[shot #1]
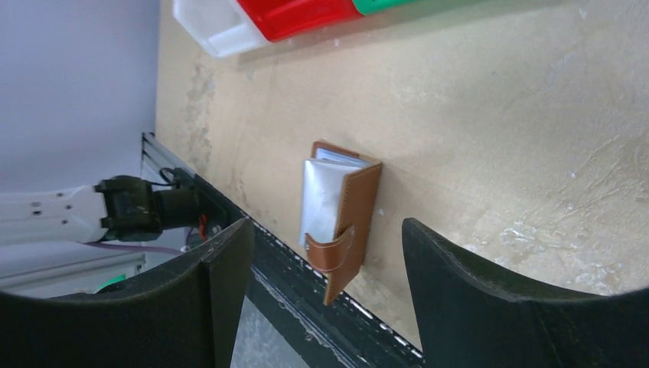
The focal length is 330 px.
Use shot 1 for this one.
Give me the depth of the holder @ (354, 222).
Approx. 272 millimeters
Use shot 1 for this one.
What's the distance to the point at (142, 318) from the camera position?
Approx. 62 millimeters
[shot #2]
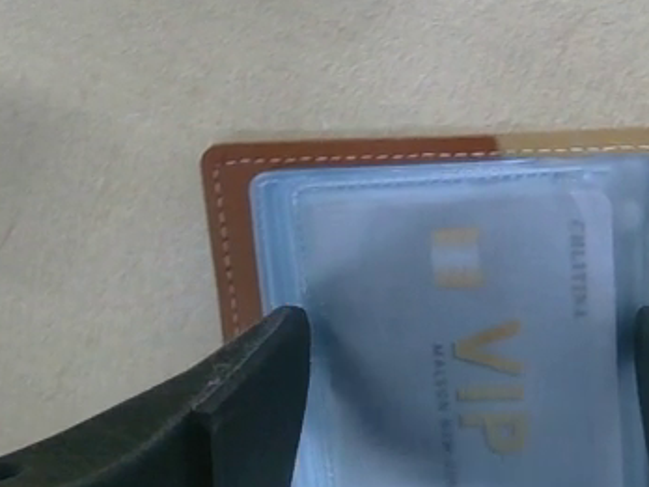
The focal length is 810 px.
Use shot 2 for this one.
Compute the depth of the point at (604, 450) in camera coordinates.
Approx. 143 millimeters
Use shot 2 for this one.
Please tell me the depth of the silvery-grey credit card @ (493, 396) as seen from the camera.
Approx. 148 millimeters
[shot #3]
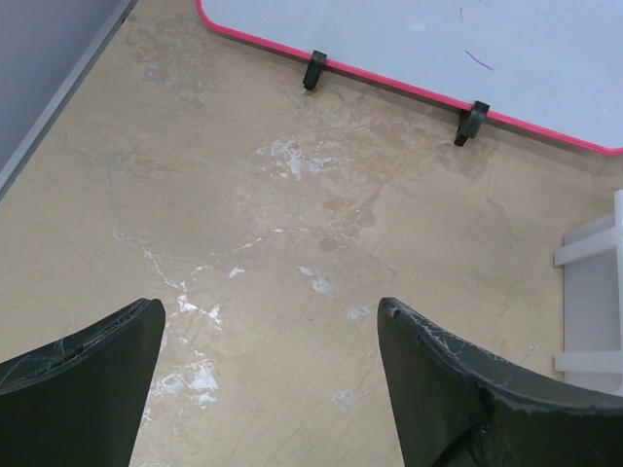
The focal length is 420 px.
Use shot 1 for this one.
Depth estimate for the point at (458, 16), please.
Approx. 232 millimeters
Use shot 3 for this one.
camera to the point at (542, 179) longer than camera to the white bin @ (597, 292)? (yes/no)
Yes
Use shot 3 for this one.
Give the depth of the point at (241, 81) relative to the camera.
Approx. 407 millimeters
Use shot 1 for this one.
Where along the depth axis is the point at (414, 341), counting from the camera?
Approx. 285 millimeters
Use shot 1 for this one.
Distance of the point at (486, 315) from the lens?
Approx. 70 millimeters
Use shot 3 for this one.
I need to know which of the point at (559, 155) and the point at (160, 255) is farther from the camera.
The point at (559, 155)
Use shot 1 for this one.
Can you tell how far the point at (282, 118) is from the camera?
Approx. 383 millimeters
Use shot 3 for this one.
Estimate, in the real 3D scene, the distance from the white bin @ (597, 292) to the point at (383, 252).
Approx. 162 millimeters
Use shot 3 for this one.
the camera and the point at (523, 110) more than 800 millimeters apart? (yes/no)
No
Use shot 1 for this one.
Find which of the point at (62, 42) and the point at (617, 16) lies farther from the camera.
The point at (62, 42)
